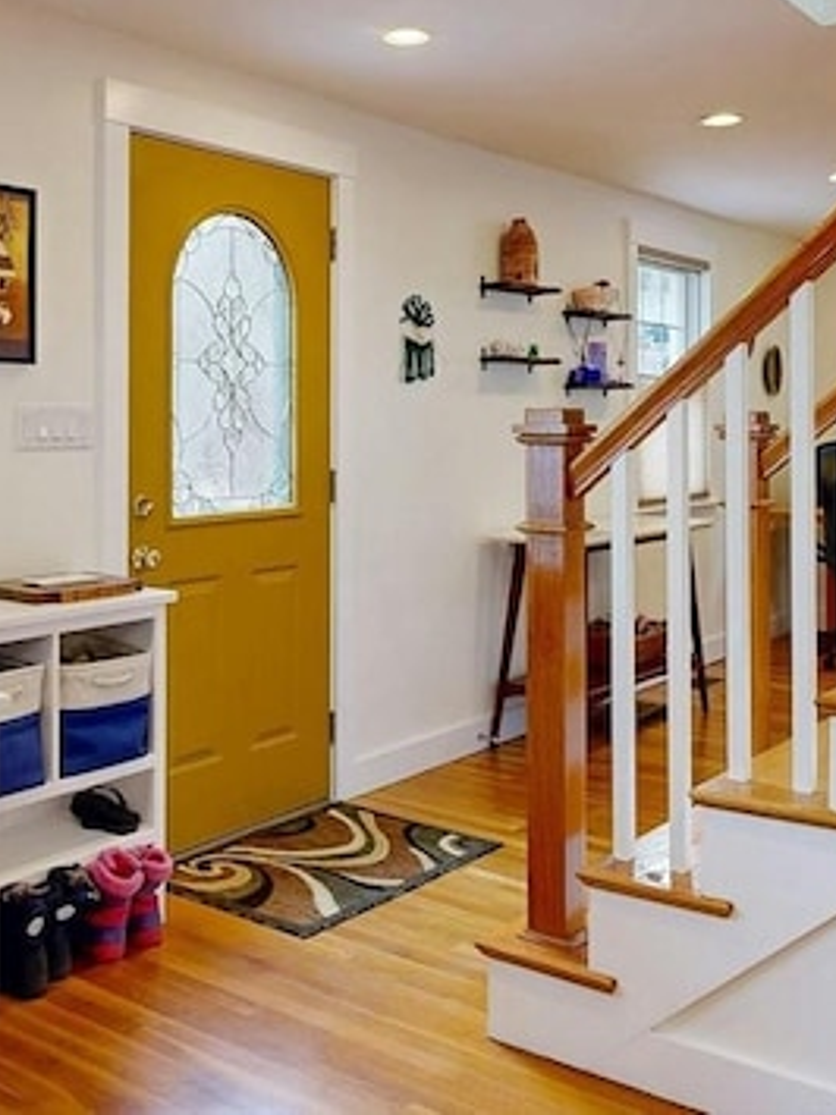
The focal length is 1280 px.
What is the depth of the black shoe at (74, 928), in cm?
291.4
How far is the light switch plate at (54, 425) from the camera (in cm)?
331.2
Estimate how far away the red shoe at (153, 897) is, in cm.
307.2
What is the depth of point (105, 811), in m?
3.193
